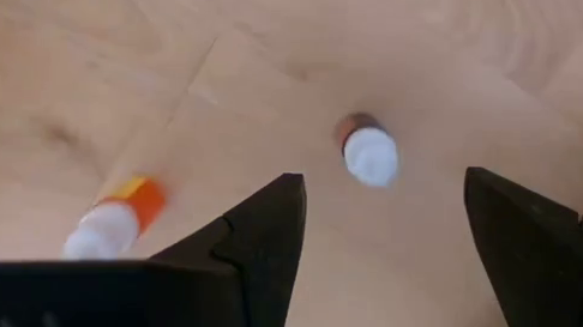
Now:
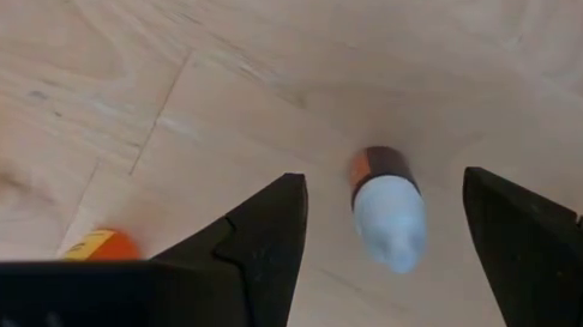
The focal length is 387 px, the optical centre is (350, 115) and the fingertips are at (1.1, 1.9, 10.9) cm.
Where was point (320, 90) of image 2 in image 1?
[317, 68]
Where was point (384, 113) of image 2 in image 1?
[365, 86]
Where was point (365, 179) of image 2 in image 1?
[351, 132]
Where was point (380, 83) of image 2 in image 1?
[362, 63]
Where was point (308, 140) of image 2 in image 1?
[307, 107]
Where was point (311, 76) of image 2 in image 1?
[310, 57]
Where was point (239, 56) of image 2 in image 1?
[255, 41]
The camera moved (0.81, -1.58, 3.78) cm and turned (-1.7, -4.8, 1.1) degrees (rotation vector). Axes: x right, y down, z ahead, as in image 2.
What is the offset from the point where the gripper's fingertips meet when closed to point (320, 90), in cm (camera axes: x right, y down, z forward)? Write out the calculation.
In image 1: (317, 68)
Lens distortion: small
Without the rotation = (317, 68) rotated by (1.7, 4.8, -1.1) degrees = (348, 57)
Parallax in y = 57 - 90 = -33 px
Pixels from centre = 57 - 115 = -58 px
Depth = (focal length * move down - pixels from centre * move ahead) / parallax = (387 * (-1.58) - (-58) * 3.78) / (-33) = (-611.46 - (-219.24)) / (-33) = -392.22 / (-33) = 11.9 cm
Right of the camera = (x - centre x) * depth / focal length = (320 - 350) * 11.9 / 387 = -0.9 cm
Down from the camera = (y - centre y) * depth / focal length = (90 - 115) * 11.9 / 387 = -0.8 cm
Offset = (right, down, depth) - fingertips = (-0.9, -0.8, 11.9) - (1.1, 1.9, 10.9) = (-2.0, -2.7, 1.0) cm
If I closed now, would that point be between the fingertips? no
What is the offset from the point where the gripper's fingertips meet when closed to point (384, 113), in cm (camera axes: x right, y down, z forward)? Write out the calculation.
In image 1: (365, 86)
Lens distortion: small
Without the rotation = (365, 86) rotated by (1.7, 4.8, -1.1) degrees = (397, 74)
Parallax in y = 74 - 113 = -39 px
Pixels from centre = 74 - 115 = -41 px
Depth = (focal length * move down - pixels from centre * move ahead) / parallax = (387 * (-1.58) - (-41) * 3.78) / (-39) = (-611.46 - (-154.98)) / (-39) = -456.48 / (-39) = 11.7 cm
Right of the camera = (x - centre x) * depth / focal length = (384 - 350) * 11.7 / 387 = 1.0 cm
Down from the camera = (y - centre y) * depth / focal length = (113 - 115) * 11.7 / 387 = -0.1 cm
Offset = (right, down, depth) - fingertips = (1.0, -0.1, 11.7) - (1.1, 1.9, 10.9) = (-0.1, -2.0, 0.8) cm
If I closed now, would that point be between the fingertips? maybe
